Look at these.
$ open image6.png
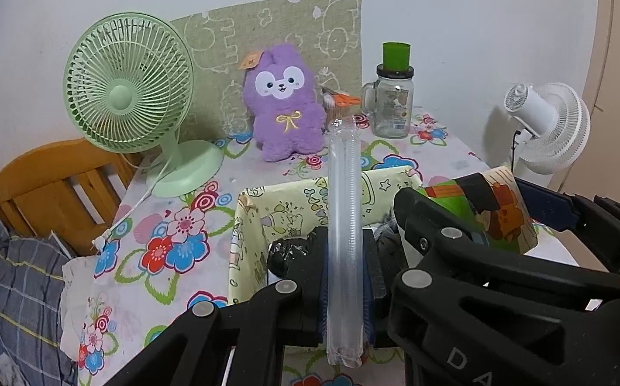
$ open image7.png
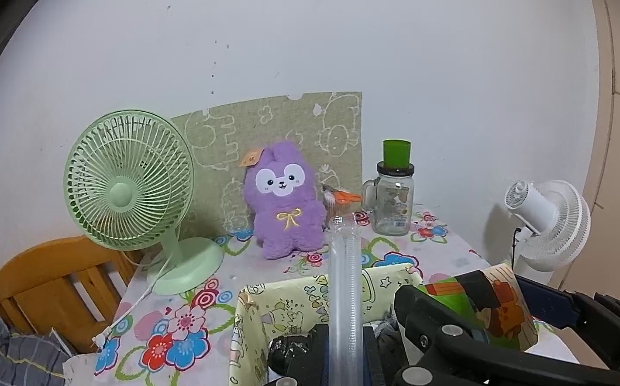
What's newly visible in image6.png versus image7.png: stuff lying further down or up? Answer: down
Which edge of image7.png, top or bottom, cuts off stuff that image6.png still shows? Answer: bottom
